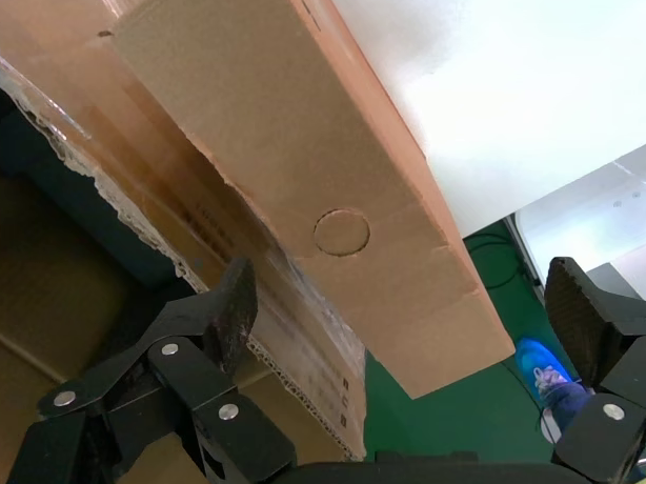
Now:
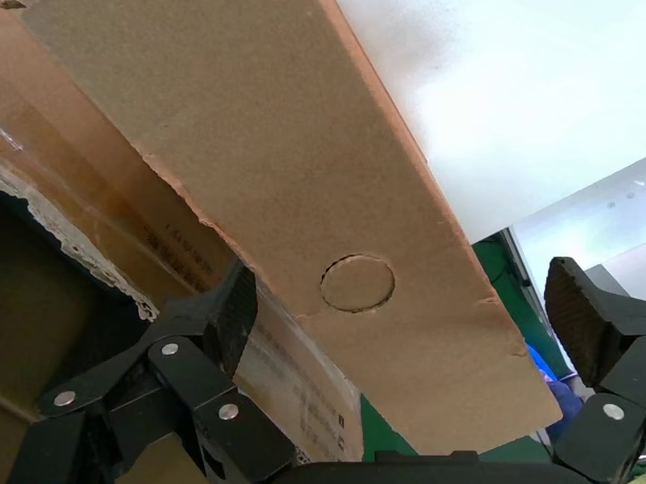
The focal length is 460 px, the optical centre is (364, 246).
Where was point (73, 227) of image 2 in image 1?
[127, 199]
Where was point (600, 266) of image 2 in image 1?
[608, 265]
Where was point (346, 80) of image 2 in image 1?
[326, 79]
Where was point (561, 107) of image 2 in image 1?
[547, 107]
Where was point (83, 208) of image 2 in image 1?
[134, 186]
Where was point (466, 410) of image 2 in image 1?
[435, 344]
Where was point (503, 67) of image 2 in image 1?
[492, 72]
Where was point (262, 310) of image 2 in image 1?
[276, 281]
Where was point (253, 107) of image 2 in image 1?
[261, 99]
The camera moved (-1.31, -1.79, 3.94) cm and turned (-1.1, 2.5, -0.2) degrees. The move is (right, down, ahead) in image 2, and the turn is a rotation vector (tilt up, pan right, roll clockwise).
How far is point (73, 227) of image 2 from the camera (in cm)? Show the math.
In image 1: (127, 199)
Lens distortion: small
Without the rotation = (127, 199) rotated by (1.1, -2.5, 0.2) degrees = (101, 188)
Parallax in y = 188 - 227 = -39 px
Pixels from centre = 188 - 246 = -58 px
Depth = (focal length × move down - pixels from centre × move ahead) / parallax = (460 × (-1.79) - (-58) × 3.94) / (-39) = (-823.4 - (-228.52)) / (-39) = -594.88 / (-39) = 15.3 cm
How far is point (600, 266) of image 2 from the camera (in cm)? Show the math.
In image 1: (608, 265)
Lens distortion: small
Without the rotation = (608, 265) rotated by (1.1, -2.5, 0.2) degrees = (583, 257)
Parallax in x = 583 - 600 = -17 px
Pixels from centre = 583 - 364 = 219 px
Depth = (focal length × move right - pixels from centre × move ahead) / parallax = (460 × (-1.31) - 219 × 3.94) / (-17) = (-602.6 - 862.86) / (-17) = -1465.46 / (-17) = 86.2 cm
